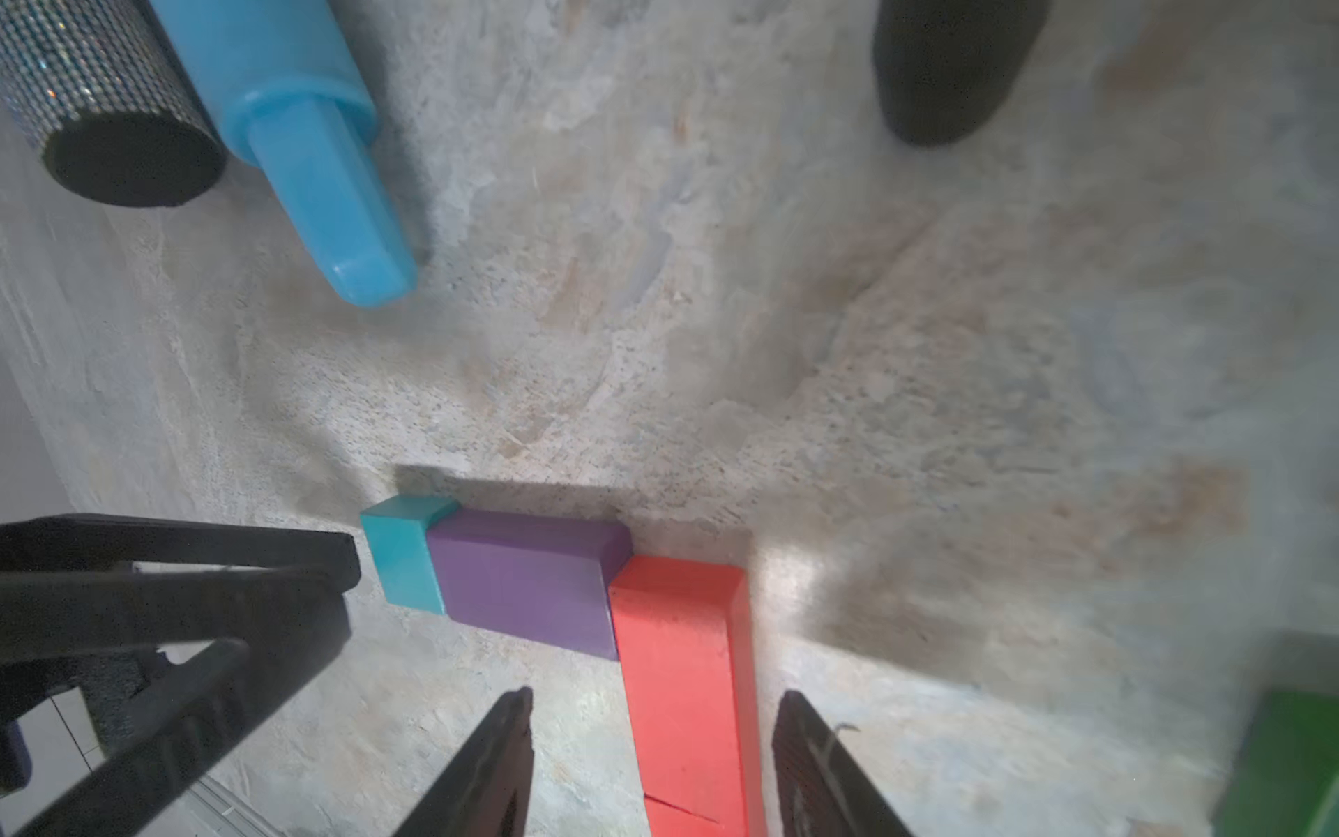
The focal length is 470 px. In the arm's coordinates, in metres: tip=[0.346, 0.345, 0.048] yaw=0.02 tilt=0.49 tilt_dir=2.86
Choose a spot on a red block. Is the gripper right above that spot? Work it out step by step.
Red block: pixel (681, 638)
Where the gripper would land: (680, 662)
Offset right in the image ≈ 0.000 m
Offset up in the image ≈ 0.006 m
Image right, in the arm's axes = (cos(yaw), sin(yaw)) = (cos(0.02), sin(0.02)) = (1.000, 0.020)
Image up, in the arm's axes = (-sin(yaw), cos(yaw)) = (-0.020, 1.000)
Move = offset right × image right + offset up × image up = 0.000 × (1.000, 0.020) + 0.006 × (-0.020, 1.000) = (0.000, 0.006) m
Goal = tip + move = (0.346, 0.345) + (0.000, 0.006) = (0.346, 0.351) m
Length of the move = √(0.000² + 0.006²) = 0.006 m
Lined up (within 0.02 m)? 0.006 < 0.02, so yes
